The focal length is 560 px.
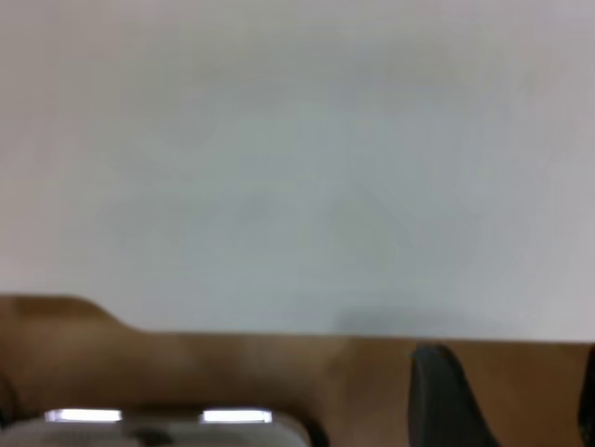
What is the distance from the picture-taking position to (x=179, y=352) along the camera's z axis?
0.43 metres

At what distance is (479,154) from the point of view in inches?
17.82

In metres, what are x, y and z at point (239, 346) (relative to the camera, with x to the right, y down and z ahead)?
(-0.040, 0.090, 0.429)

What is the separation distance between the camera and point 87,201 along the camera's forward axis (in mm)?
449

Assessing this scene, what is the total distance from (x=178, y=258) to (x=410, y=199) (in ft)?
0.62

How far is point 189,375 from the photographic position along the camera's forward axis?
42.5 cm

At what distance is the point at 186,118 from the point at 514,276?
0.939ft

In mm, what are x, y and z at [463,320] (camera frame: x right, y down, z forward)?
(130, 70, 432)

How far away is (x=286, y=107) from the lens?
45.8 cm

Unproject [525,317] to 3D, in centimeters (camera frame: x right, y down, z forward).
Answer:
(17.7, 6.7, 43.2)

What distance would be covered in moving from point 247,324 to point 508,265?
20.6cm

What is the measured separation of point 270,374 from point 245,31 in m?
0.28

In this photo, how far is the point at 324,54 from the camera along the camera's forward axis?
0.46m

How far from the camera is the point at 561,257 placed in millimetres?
441

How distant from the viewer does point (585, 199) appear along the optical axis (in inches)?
17.61

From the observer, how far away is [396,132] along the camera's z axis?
1.494 feet

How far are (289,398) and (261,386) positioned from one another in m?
0.02

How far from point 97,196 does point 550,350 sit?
0.37 metres
